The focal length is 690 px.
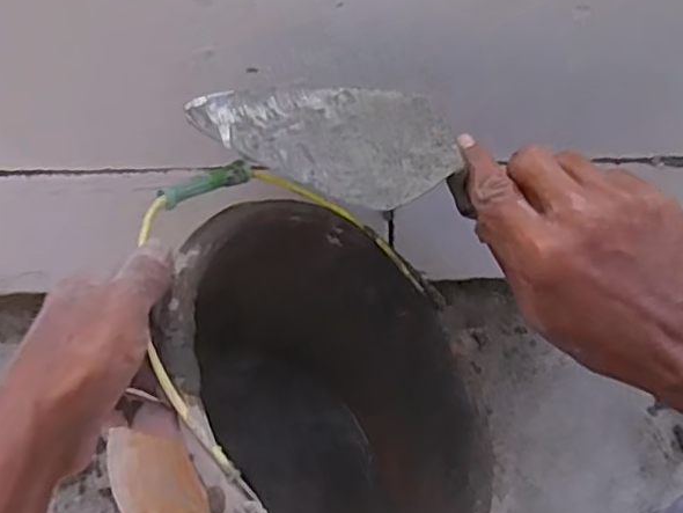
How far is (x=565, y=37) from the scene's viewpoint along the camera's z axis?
46.0 cm

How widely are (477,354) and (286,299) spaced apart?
8.71 inches

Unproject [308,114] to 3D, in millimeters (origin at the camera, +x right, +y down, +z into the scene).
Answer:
(-19, -82, 397)

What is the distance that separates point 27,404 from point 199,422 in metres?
0.105

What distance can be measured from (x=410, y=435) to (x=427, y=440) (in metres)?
0.017

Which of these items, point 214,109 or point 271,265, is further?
point 271,265

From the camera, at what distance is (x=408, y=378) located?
59.1 centimetres

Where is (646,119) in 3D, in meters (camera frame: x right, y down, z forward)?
(0.242, -0.108, 0.537)

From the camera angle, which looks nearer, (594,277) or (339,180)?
(594,277)

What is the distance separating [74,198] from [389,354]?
0.300m

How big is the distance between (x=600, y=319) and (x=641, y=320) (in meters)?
0.020

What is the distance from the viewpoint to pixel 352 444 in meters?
0.619

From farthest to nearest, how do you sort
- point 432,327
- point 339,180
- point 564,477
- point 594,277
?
1. point 564,477
2. point 432,327
3. point 339,180
4. point 594,277

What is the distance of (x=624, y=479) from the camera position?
0.652 metres

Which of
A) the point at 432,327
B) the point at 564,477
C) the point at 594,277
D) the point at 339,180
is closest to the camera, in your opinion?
the point at 594,277

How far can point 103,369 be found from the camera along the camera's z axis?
1.123 ft

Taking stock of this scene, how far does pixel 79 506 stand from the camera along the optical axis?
0.671 metres

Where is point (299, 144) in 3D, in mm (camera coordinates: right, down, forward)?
(-23, -62, 384)

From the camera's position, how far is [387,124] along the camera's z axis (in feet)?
1.278

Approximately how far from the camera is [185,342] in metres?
0.417

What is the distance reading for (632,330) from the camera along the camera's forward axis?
1.075 feet

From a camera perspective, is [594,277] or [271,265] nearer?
[594,277]

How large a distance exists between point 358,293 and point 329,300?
28 mm
